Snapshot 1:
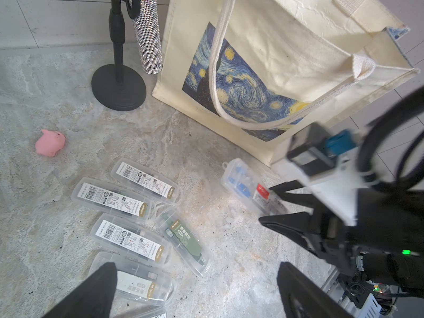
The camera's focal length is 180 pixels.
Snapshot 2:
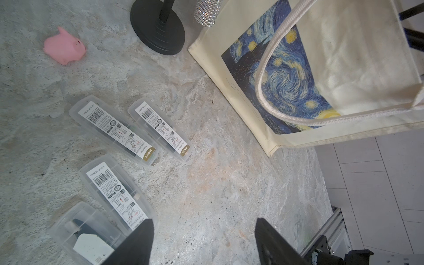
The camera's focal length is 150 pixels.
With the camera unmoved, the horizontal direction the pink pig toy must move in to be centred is right.
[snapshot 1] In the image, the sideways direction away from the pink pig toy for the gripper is right.
